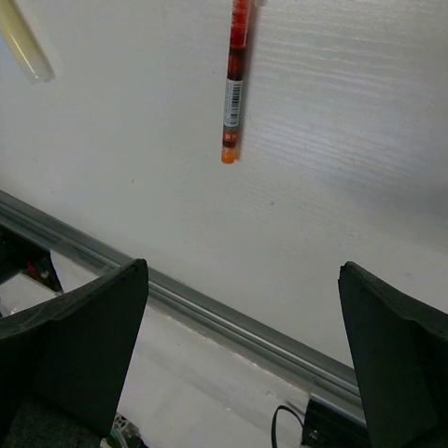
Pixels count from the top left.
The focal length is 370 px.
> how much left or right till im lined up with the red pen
0.3 inches left
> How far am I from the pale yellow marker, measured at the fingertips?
11.7 inches
